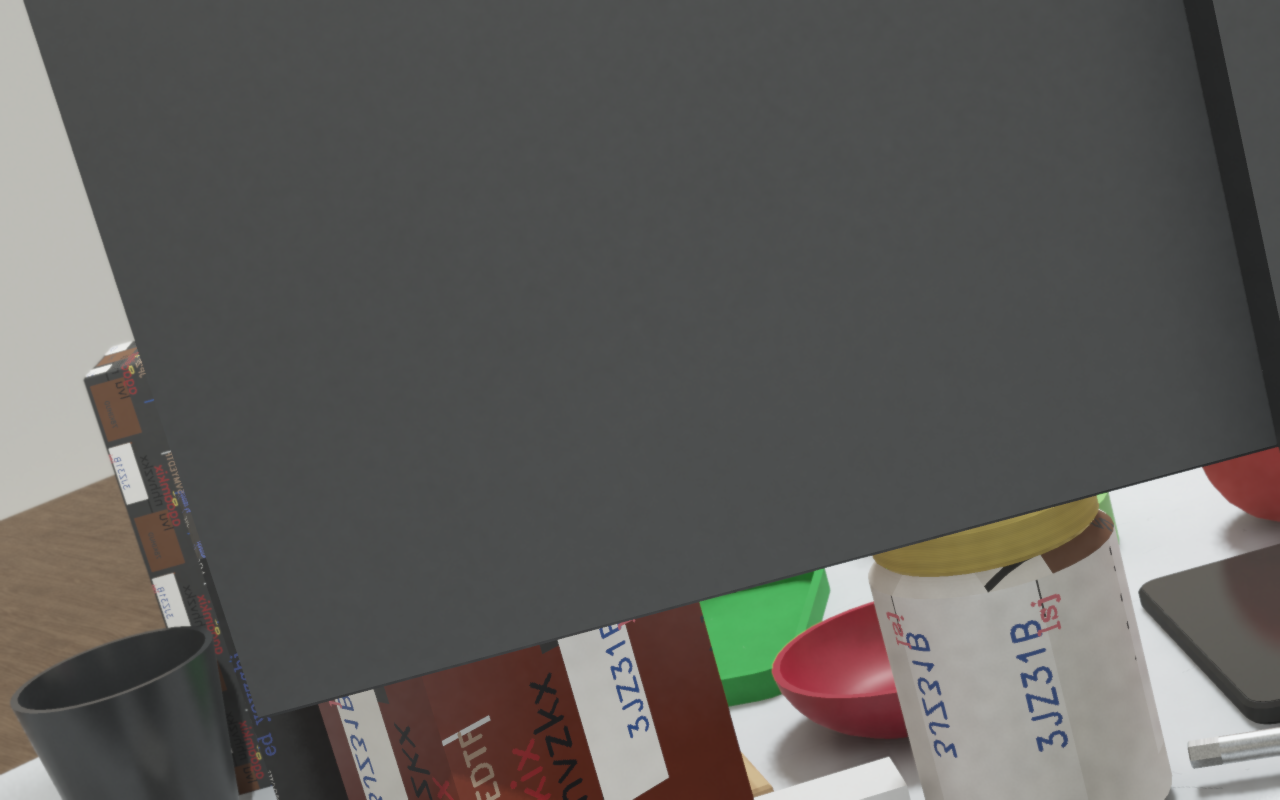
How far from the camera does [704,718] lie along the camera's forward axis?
644mm

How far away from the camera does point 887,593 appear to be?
68.3 cm

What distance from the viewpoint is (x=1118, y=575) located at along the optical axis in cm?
68.1

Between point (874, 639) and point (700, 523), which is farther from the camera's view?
point (874, 639)

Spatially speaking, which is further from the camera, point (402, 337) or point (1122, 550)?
point (1122, 550)

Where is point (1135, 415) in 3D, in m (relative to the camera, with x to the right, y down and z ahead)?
(0.121, 0.004, 0.541)

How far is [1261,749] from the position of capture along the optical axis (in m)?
0.699

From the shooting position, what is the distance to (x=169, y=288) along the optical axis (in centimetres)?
52.7

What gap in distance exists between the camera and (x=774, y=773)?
2.657ft

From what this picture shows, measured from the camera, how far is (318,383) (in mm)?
533

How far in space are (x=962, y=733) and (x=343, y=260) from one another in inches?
10.40

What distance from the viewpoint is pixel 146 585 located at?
4.268 meters

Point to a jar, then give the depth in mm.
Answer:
(1022,661), 665 mm

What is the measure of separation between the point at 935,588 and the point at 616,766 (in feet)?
0.380

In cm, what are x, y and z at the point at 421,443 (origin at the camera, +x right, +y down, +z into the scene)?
(-5.3, 1.1, 53.7)

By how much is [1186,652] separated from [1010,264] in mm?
324

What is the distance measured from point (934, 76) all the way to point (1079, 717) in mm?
236

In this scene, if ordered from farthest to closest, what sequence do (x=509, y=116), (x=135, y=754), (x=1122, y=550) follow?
(x=1122, y=550) → (x=135, y=754) → (x=509, y=116)
